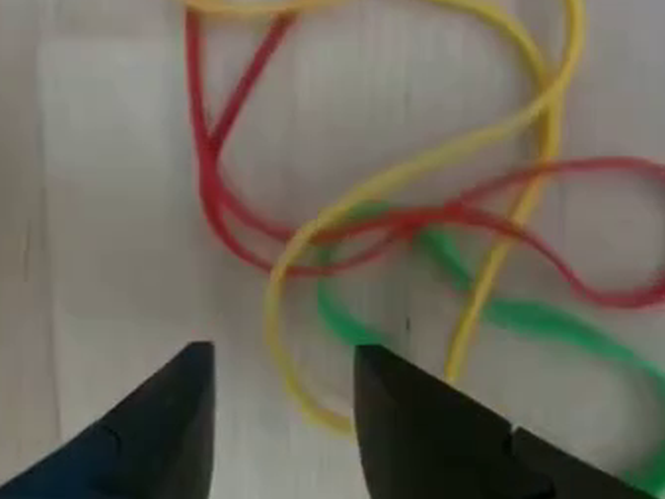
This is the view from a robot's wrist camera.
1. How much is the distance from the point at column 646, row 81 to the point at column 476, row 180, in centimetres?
2.9 centimetres
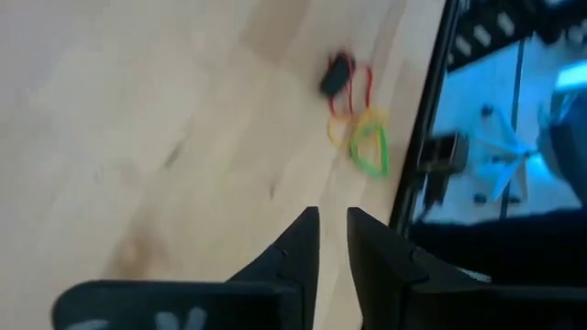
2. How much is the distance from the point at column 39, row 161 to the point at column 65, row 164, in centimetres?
1.4 centimetres
